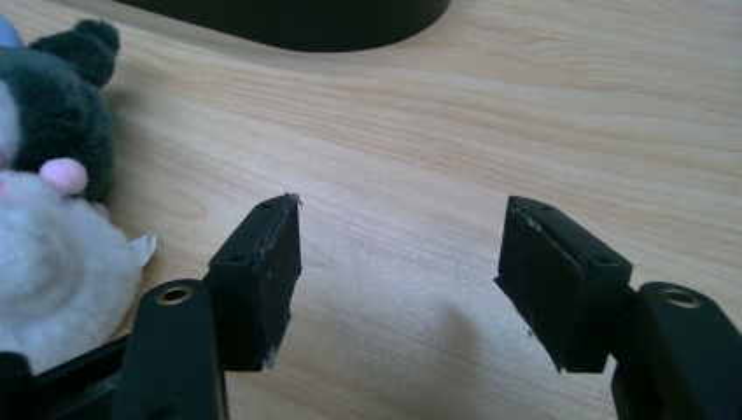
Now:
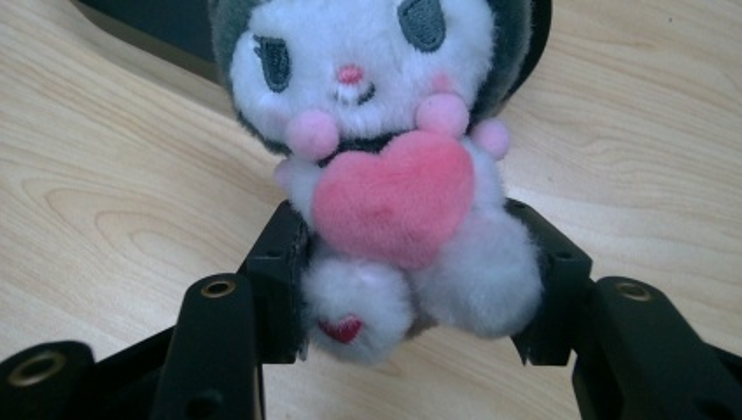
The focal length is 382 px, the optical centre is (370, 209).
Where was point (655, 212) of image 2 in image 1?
[620, 93]
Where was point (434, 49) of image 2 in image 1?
moved
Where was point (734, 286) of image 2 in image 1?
[735, 153]
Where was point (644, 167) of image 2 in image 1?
[595, 59]
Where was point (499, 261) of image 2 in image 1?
moved
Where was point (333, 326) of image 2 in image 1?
moved
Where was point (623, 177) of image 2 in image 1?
[576, 67]
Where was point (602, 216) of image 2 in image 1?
[564, 97]
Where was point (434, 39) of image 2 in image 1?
moved
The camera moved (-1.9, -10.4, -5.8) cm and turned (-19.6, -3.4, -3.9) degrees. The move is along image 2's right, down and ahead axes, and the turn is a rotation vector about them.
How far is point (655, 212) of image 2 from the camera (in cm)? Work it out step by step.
Same point in image 1: (620, 93)
Lens distortion: small
Corrected for the turn = (620, 93) rotated by (19.6, 3.4, 3.9) degrees = (719, -60)
Parallax in y = -60 - 212 = -272 px
Pixels from centre = -60 - 209 = -269 px
Depth = (focal length * move down - pixels from centre * move ahead) / parallax = (382 * (-10.4) - (-269) * (-5.8)) / (-272) = (-3972.8 - 1560.2) / (-272) = -5533 / (-272) = 20.3 cm
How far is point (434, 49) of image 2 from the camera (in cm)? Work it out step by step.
Same point in image 1: it moved, so can't triangulate
Depth by eye ≈ 7.2 cm
